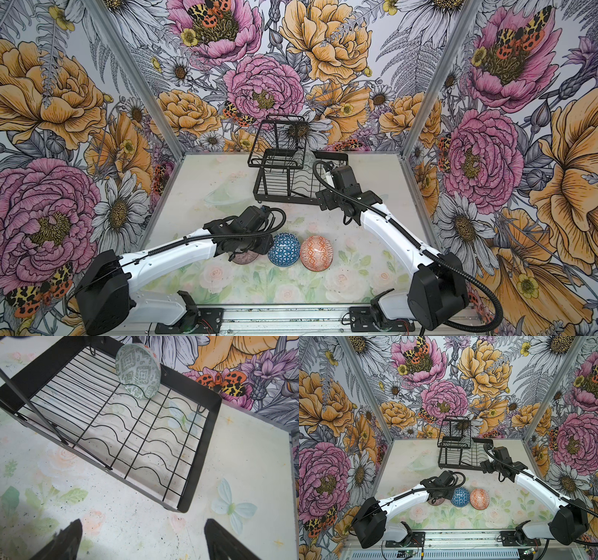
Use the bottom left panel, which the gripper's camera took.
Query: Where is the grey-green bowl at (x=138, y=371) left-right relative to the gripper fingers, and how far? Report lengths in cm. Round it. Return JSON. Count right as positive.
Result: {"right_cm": -1}
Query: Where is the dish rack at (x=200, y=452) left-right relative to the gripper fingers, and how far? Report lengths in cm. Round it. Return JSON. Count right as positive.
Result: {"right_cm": 13}
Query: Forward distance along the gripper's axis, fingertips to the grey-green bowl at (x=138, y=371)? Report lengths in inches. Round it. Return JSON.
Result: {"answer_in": 13}
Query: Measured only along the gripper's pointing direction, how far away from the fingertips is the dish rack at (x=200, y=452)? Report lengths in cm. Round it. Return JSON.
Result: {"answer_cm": 19}
